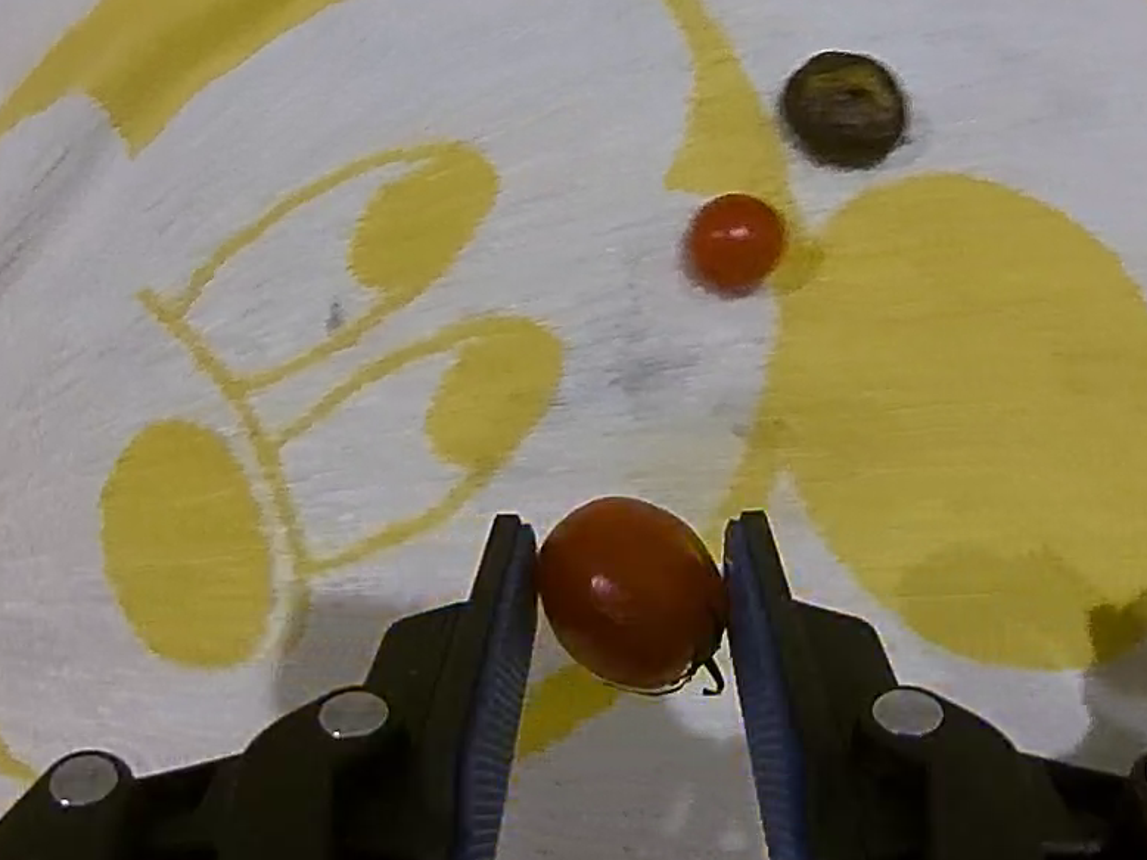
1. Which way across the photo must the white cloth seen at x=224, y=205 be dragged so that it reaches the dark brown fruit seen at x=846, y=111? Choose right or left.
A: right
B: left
A
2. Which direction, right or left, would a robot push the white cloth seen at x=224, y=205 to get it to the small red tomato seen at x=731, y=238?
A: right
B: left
A
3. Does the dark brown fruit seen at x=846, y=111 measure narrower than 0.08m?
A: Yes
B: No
A
